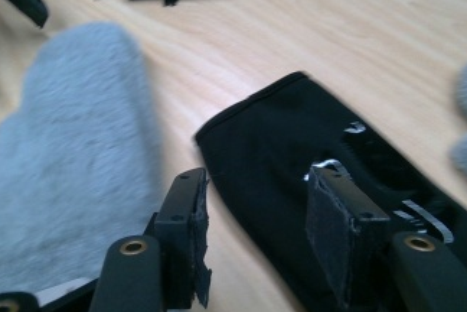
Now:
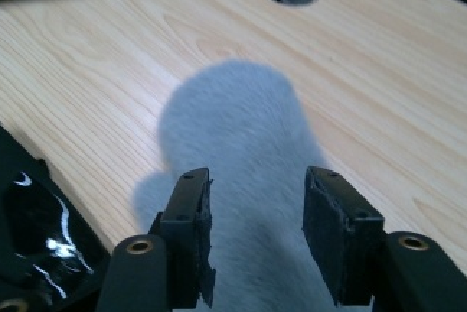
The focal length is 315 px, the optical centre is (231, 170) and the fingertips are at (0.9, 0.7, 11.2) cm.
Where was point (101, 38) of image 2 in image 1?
[357, 19]
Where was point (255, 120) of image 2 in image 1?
out of view
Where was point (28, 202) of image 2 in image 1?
[368, 147]
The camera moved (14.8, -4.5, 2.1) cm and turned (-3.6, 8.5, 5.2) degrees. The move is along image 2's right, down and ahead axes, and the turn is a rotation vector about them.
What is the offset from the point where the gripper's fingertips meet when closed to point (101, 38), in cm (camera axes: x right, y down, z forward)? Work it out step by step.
Same point in image 1: (357, 19)
Lens distortion: small
Corrected for the turn = (357, 19) rotated by (3.6, -8.5, -5.2) degrees = (294, -8)
Shift in x = 294 - 101 = 193 px
Pixels from centre = 294 - 231 = 63 px
Depth = (focal length * move right - pixels from centre * move ahead) / shift = (315 * 14.8 - 63 * 2.1) / 193 = (4662 - 132.3) / 193 = 4529.7 / 193 = 23.5 cm
Right of the camera = (x - centre x) * depth / focal length = (101 - 231) * 23.5 / 315 = -9.7 cm
Down from the camera = (y - centre y) * depth / focal length = (38 - 170) * 23.5 / 315 = -9.8 cm
From the fingertips = (right, down, depth) - fingertips = (-9.7, -9.8, 23.5) - (0.9, 0.7, 11.2) = (-10.6, -10.5, 12.3) cm
Is that point where the fingertips would close? no
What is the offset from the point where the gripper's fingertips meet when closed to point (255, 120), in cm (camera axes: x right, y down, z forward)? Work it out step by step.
Same point in image 1: out of view, so can't triangulate
Depth by eye ≈ 19.2 cm
Right of the camera = (x - centre x) * depth / focal length = (255 - 231) * 19.2 / 315 = 1.5 cm
Down from the camera = (y - centre y) * depth / focal length = (120 - 170) * 19.2 / 315 = -3.0 cm
From the fingertips = (right, down, depth) - fingertips = (1.5, -3.0, 19.2) - (0.9, 0.7, 11.2) = (0.6, -3.7, 8.0) cm
Is that point where the fingertips would close? no
